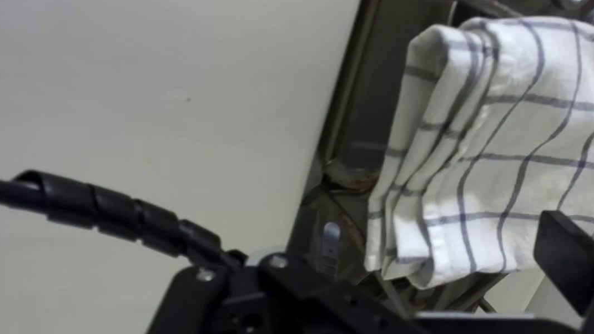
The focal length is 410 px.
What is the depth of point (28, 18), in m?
0.140
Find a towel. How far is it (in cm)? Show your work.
Pixel: (535, 146)
Edges: (489, 273), (556, 17)
Apparent size = √((556 - 489)² + (273 - 17)²) = 265 px
Actual size ≈ 14.0 cm
Depth = focal length × actual size / apparent size = 410 × 14.0 / 265 = 21.7 cm
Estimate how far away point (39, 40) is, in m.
0.144
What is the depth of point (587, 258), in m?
0.126
